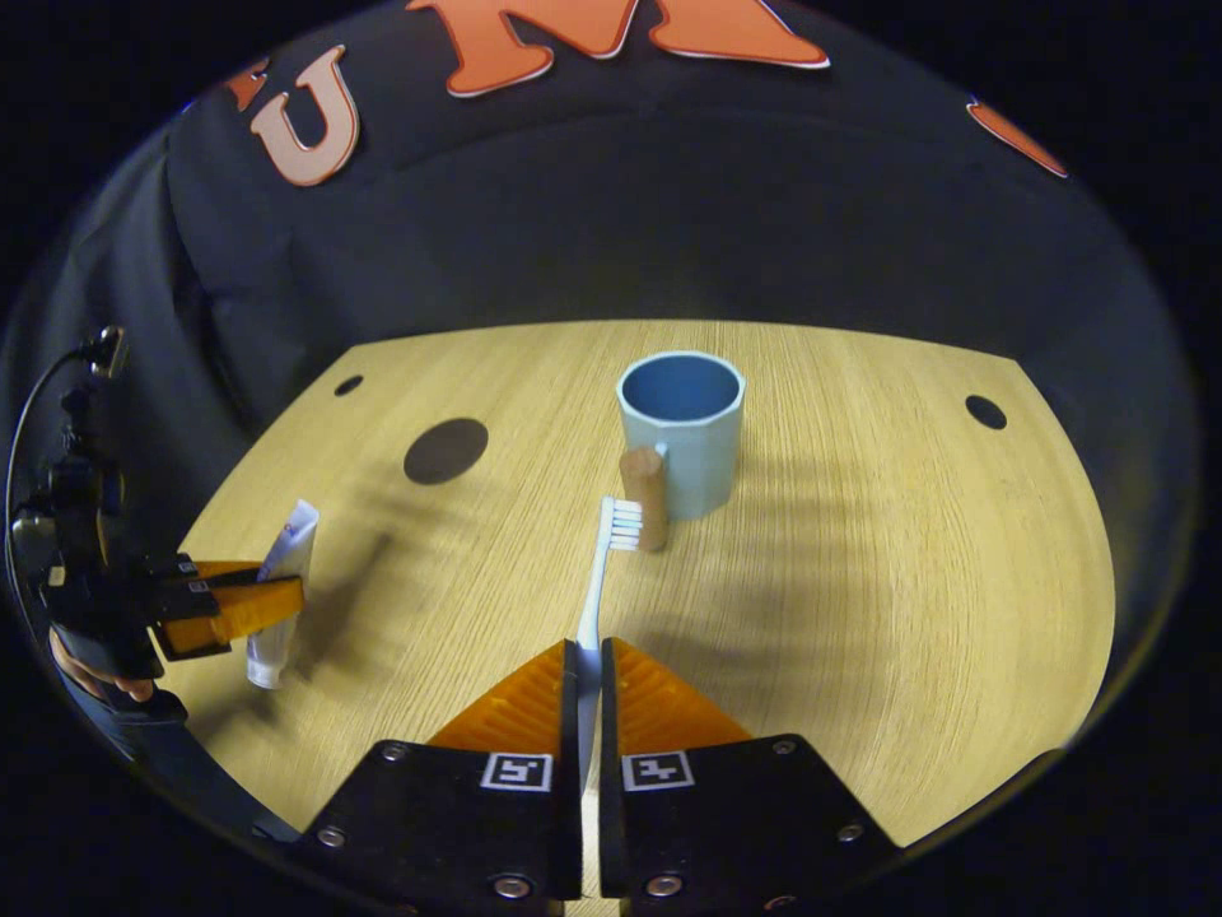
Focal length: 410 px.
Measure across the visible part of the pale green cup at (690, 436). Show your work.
True span ≈ 6.9 cm
Endpoints: (625, 436), (740, 436)
Span in the image = 740 - 625 = 115 px
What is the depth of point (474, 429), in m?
0.428
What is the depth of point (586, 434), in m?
0.382
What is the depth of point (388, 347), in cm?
64.4
